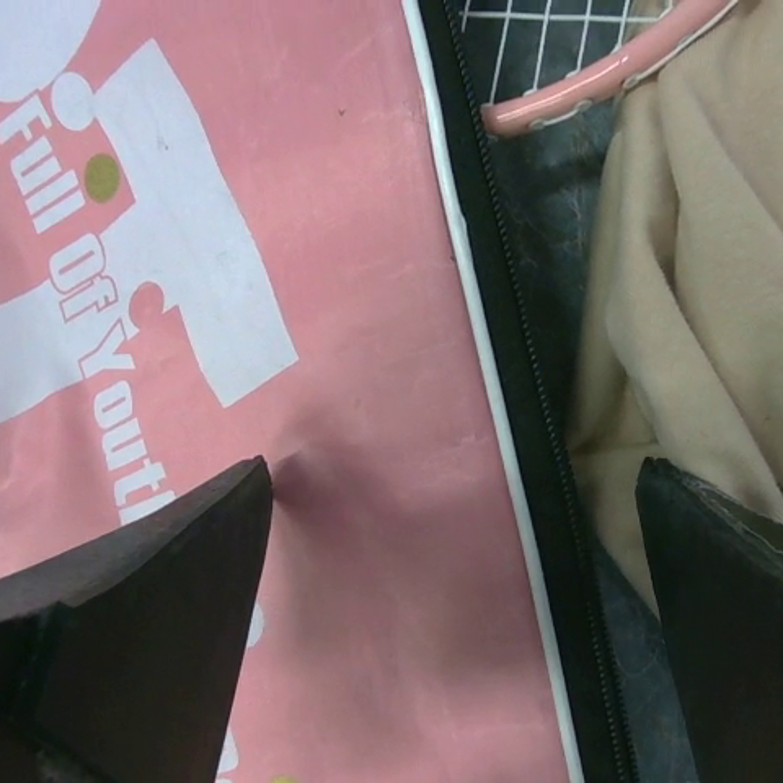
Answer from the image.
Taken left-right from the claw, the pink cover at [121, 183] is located three inches to the left.
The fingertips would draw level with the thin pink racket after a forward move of two inches.
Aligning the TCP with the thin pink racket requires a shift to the right.
